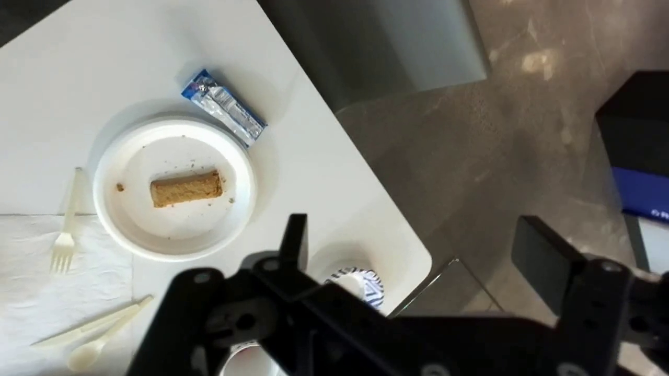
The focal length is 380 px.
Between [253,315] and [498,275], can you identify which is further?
[498,275]

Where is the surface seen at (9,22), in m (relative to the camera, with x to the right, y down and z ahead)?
(-0.905, -0.464, 1.061)

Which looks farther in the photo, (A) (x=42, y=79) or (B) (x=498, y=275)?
(B) (x=498, y=275)

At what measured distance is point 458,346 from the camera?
0.281ft

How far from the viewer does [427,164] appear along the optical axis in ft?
5.701

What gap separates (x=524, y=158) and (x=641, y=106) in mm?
675

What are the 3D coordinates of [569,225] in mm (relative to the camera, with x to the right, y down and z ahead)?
(1394, 216, 2308)

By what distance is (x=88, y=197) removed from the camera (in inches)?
21.20

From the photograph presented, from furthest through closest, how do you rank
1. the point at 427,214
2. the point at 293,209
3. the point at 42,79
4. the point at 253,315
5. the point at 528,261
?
1. the point at 427,214
2. the point at 293,209
3. the point at 42,79
4. the point at 528,261
5. the point at 253,315

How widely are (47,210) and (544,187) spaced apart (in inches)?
87.15

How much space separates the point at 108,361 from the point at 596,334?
719mm

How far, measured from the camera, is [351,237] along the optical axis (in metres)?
0.742

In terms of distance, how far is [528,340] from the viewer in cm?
8.8

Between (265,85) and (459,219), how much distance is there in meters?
1.529

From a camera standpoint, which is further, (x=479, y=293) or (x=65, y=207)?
(x=479, y=293)

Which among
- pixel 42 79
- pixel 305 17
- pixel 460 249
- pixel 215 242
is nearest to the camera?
pixel 42 79

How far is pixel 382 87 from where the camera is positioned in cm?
86.7

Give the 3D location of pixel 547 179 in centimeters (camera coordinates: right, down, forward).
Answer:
(115.2, -5.8, 210.6)

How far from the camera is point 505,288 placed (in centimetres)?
221.4

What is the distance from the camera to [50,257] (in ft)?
1.766

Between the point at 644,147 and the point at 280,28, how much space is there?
2099mm

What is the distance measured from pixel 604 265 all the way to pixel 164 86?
558 millimetres

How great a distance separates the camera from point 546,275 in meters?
0.135
